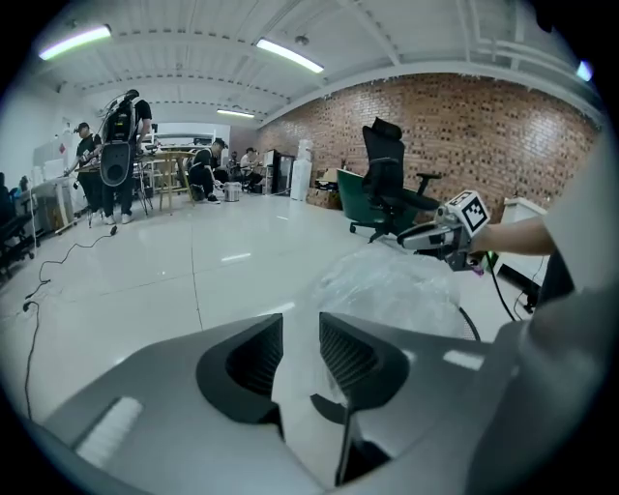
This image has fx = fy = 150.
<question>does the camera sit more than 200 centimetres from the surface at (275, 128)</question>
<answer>yes</answer>
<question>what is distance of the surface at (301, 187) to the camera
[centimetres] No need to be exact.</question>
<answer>292 centimetres</answer>
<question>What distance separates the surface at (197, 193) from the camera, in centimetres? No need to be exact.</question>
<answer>211 centimetres</answer>
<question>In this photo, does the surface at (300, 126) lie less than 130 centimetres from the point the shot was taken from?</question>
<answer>no</answer>
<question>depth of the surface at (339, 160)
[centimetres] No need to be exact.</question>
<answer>249 centimetres</answer>
